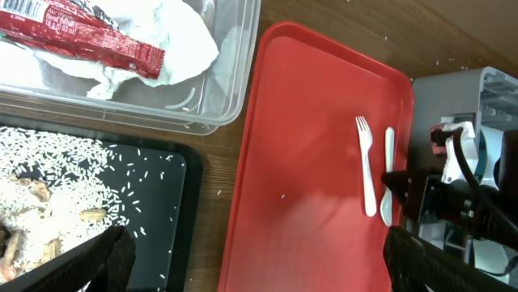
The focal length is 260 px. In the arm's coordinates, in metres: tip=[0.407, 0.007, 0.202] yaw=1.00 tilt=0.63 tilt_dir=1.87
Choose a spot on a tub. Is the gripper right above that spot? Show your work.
Tub: pixel (235, 73)
Going straight down, the gripper lands at: (177, 178)
Offset right in the image ~ 0.032 m
Offset up in the image ~ 0.095 m
Image right, in the arm's axes = (cos(yaw), sin(yaw)) = (cos(1.00), sin(1.00)) = (0.540, 0.841)
Image up, in the arm's axes = (-sin(yaw), cos(yaw)) = (-0.841, 0.540)
Move = offset right * image right + offset up * image up = 0.032 * (0.540, 0.841) + 0.095 * (-0.841, 0.540) = (-0.063, 0.078) m
Target = tip + move = (0.407, 0.007) + (-0.063, 0.078) = (0.344, 0.085) m
Distance to move = sqrt((-0.063)**2 + 0.078**2) = 0.100 m
Lined up (within 0.02 m)? 0.100 >= 0.02, so no
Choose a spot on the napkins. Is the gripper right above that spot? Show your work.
Napkins: pixel (182, 40)
Going straight down, the gripper lands at: (177, 178)
Offset right in the image ~ 0.000 m
Offset up in the image ~ 0.144 m
Image right, in the arm's axes = (cos(yaw), sin(yaw)) = (cos(1.00), sin(1.00)) = (0.540, 0.841)
Image up, in the arm's axes = (-sin(yaw), cos(yaw)) = (-0.841, 0.540)
Move = offset right * image right + offset up * image up = 0.000 * (0.540, 0.841) + 0.144 * (-0.841, 0.540) = (-0.121, 0.078) m
Target = tip + move = (0.407, 0.007) + (-0.121, 0.078) = (0.286, 0.085) m
Distance to move = sqrt((-0.121)**2 + 0.078**2) = 0.144 m
Lined up (within 0.02 m)? 0.144 >= 0.02, so no
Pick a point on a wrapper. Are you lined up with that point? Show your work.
Wrapper: pixel (81, 36)
Going straight down, the gripper lands at: (177, 178)
Offset right in the image ~ -0.082 m
Offset up in the image ~ 0.123 m
Image right, in the arm's axes = (cos(yaw), sin(yaw)) = (cos(1.00), sin(1.00)) = (0.540, 0.841)
Image up, in the arm's axes = (-sin(yaw), cos(yaw)) = (-0.841, 0.540)
Move = offset right * image right + offset up * image up = -0.082 * (0.540, 0.841) + 0.123 * (-0.841, 0.540) = (-0.148, -0.003) m
Target = tip + move = (0.407, 0.007) + (-0.148, -0.003) = (0.259, 0.004) m
Distance to move = sqrt((-0.148)**2 + (-0.003)**2) = 0.148 m
Lined up (within 0.02 m)? 0.148 >= 0.02, so no
